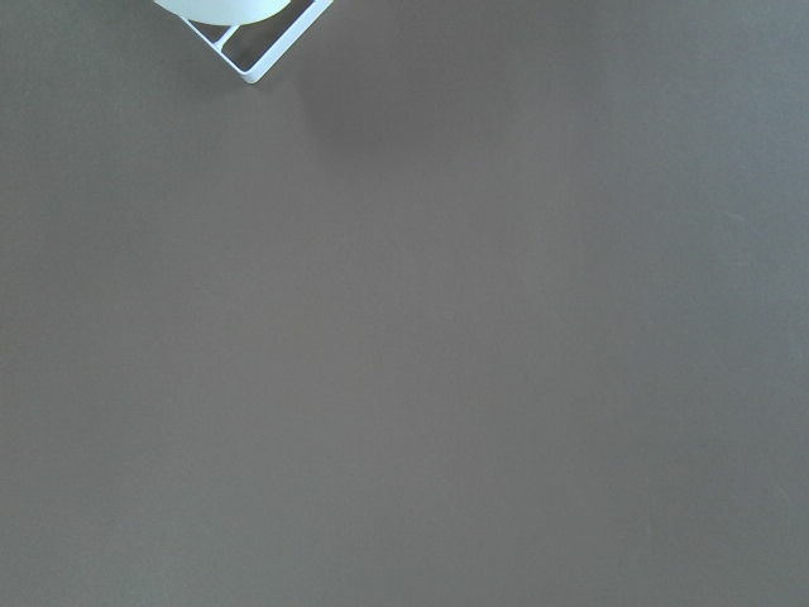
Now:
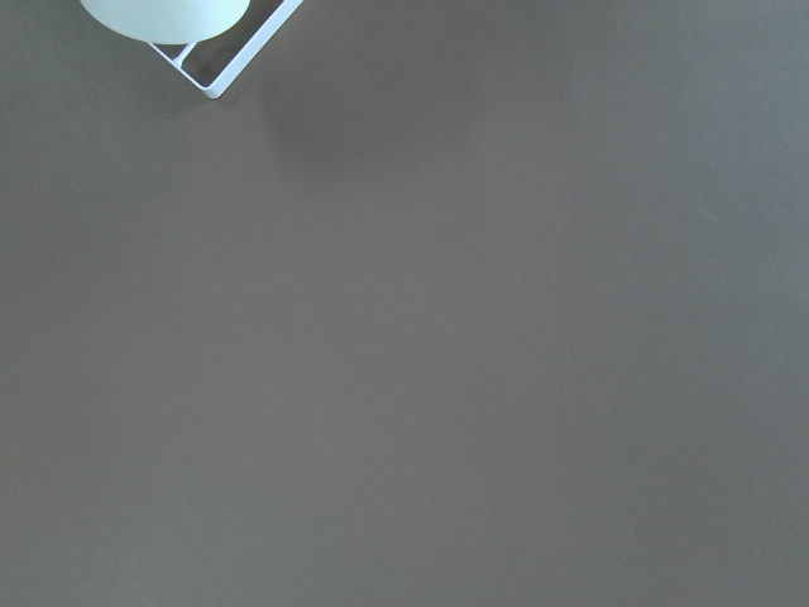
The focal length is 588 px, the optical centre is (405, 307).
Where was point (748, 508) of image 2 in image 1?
[764, 509]
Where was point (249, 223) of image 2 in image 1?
[281, 207]
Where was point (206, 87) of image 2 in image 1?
[245, 72]
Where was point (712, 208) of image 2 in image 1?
[739, 210]
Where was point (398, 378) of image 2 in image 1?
[422, 366]
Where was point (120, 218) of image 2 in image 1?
[154, 197]
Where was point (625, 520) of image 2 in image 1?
[641, 515]
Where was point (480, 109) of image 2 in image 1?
[514, 104]
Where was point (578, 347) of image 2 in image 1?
[601, 342]
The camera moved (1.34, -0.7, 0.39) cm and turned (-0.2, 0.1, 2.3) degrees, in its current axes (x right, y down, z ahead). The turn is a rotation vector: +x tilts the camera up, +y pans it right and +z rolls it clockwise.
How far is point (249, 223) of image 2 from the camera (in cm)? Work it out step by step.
In image 1: (281, 207)
Lens distortion: small
Without the rotation = (281, 207) rotated by (0.2, -0.1, -2.3) degrees = (276, 210)
Shift in x = 276 - 249 = 27 px
Pixels from centre = 276 - 405 = -129 px
Depth = (focal length * move right - pixels from centre * move ahead) / shift = (588 * 1.34 - (-129) * 0.39) / 27 = (787.92 - (-50.31)) / 27 = 838.23 / 27 = 31.0 cm
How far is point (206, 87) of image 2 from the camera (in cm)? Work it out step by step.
In image 1: (245, 72)
Lens distortion: small
Without the rotation = (245, 72) rotated by (0.2, -0.1, -2.3) degrees = (234, 76)
Shift in x = 234 - 206 = 28 px
Pixels from centre = 234 - 405 = -171 px
Depth = (focal length * move right - pixels from centre * move ahead) / shift = (588 * 1.34 - (-171) * 0.39) / 28 = (787.92 - (-66.69)) / 28 = 854.61 / 28 = 30.5 cm
